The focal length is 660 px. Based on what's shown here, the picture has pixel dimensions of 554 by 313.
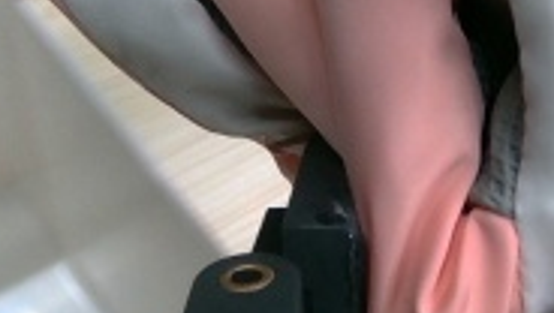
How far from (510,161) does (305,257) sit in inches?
1.02

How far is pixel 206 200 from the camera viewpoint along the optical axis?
374 mm

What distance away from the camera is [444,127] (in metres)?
0.072

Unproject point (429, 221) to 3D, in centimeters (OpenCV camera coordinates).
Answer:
(1.7, 0.7, 7.3)

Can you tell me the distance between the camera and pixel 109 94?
39.6cm

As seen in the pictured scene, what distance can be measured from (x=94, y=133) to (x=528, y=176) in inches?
7.35

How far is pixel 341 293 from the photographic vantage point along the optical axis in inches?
3.00

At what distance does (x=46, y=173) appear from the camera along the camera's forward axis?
0.294m

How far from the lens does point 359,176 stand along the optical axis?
0.252ft

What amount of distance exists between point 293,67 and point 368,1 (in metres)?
0.015

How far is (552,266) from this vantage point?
0.071 meters

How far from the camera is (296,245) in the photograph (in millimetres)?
76

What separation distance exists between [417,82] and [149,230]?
0.602ft

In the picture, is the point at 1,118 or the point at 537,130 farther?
the point at 1,118

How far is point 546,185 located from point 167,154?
32.8cm

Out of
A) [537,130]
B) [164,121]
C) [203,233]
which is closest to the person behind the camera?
[537,130]

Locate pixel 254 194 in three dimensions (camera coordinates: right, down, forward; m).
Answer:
(-0.011, 0.021, 0.384)

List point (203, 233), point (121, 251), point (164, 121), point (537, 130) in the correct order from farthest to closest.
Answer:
point (164, 121) → point (121, 251) → point (203, 233) → point (537, 130)

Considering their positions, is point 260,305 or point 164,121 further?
point 164,121

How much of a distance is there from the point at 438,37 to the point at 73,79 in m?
0.172

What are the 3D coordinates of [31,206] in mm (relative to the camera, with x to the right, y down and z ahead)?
(-114, 23, 338)

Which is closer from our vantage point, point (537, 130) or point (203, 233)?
point (537, 130)

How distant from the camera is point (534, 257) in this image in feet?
0.233
